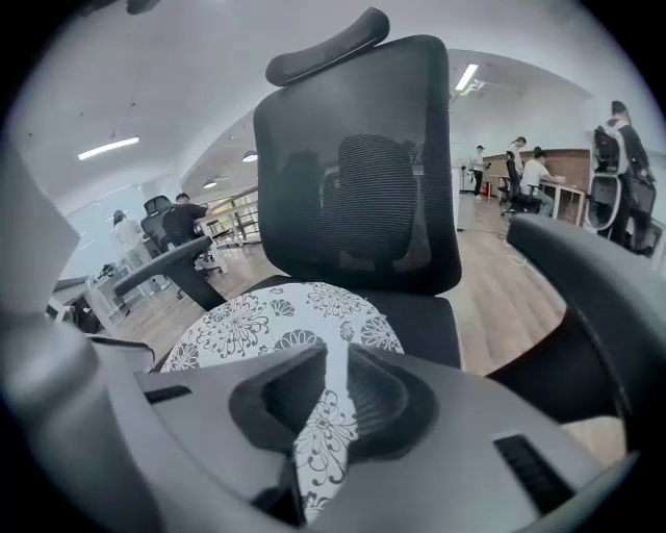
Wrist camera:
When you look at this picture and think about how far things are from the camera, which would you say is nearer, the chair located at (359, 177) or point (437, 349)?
point (437, 349)

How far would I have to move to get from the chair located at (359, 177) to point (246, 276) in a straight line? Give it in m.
1.695m

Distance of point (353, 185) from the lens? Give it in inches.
10.5in

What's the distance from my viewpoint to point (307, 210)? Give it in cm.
32.5cm

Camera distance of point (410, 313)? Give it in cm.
25.0cm

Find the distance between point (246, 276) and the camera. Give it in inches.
62.3in

